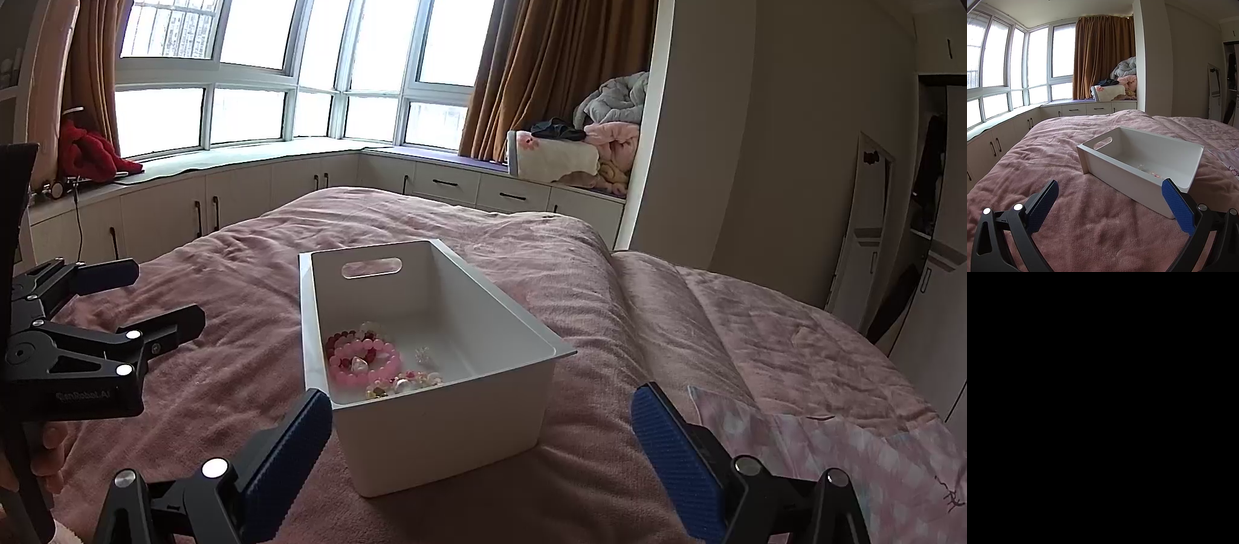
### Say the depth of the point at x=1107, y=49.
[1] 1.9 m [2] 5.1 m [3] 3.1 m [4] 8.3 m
1

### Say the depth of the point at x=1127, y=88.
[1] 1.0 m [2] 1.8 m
2

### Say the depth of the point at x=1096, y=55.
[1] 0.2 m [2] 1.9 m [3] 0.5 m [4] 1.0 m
2

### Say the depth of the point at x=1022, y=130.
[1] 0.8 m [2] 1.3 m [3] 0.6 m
2

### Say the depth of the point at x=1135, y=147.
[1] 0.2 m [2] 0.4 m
2

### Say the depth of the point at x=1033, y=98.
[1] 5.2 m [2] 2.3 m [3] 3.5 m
2

